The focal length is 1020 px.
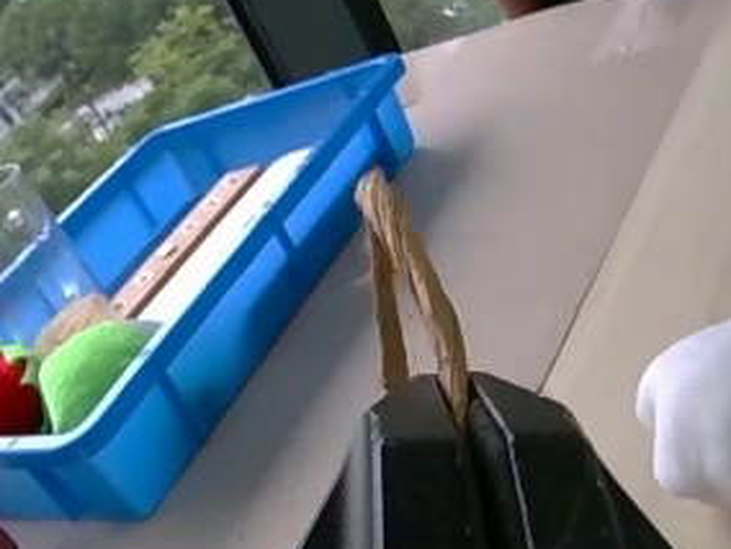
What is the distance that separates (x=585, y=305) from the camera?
41.5 centimetres

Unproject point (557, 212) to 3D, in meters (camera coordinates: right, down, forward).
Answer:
(0.092, -0.029, 0.496)

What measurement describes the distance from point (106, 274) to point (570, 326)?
37.2 centimetres

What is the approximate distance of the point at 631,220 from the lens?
1.489 feet

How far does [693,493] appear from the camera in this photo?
27.9cm

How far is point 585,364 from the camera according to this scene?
0.38 meters

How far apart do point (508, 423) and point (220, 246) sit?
516 mm

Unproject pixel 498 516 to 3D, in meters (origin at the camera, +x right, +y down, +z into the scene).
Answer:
(0.009, 0.017, 0.071)

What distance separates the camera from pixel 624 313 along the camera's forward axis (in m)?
0.40

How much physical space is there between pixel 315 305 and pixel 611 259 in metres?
0.17

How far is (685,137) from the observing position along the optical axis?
0.49m

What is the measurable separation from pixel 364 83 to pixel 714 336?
15.76 inches

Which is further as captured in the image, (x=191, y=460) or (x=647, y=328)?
(x=191, y=460)

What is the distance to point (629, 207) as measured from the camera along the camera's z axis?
0.47m

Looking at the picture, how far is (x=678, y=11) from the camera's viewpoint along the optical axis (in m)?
0.66

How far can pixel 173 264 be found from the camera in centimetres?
58.8

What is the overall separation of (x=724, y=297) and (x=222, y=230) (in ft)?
1.04

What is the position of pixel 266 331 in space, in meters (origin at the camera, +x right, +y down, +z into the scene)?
(-0.050, 0.030, 0.517)
